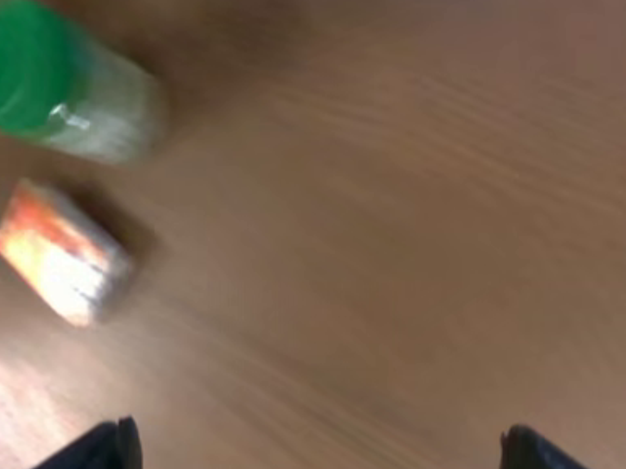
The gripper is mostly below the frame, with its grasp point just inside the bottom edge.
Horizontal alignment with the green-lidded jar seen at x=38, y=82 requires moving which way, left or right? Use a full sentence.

Relative to the gripper, the green-lidded jar seen at x=38, y=82 is on the left.

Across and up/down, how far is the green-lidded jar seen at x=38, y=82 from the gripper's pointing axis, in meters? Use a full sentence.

The sideways and vertical offset from the gripper's axis to the green-lidded jar seen at x=38, y=82 is 0.129 m to the left and 0.044 m up.

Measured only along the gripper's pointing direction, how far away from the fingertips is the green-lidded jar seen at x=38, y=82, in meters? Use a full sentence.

Along the tool axis, the green-lidded jar seen at x=38, y=82 sits beyond the tool tip by 0.190 m.

